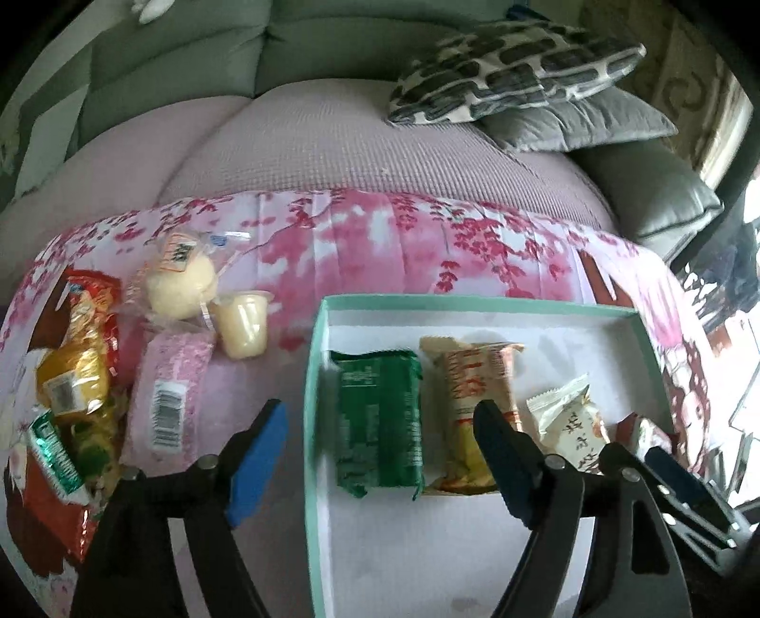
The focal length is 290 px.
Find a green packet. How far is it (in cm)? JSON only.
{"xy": [378, 440], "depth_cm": 13.4}
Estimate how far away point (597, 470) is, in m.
0.134
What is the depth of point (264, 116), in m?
0.377
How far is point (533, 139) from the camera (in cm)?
33.3
